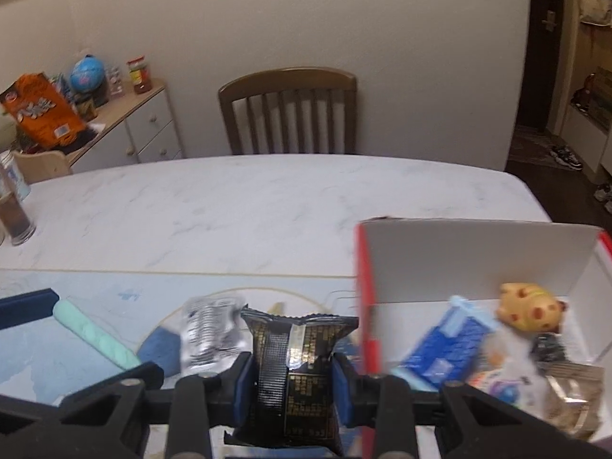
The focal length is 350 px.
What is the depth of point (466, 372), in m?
0.254
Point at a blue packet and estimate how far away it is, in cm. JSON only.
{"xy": [445, 354], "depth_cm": 25.2}
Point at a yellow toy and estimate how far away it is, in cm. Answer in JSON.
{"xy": [529, 307], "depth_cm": 28.8}
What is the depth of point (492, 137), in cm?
108.3
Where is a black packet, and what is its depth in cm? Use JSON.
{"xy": [292, 412], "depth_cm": 13.2}
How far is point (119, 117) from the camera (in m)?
0.882
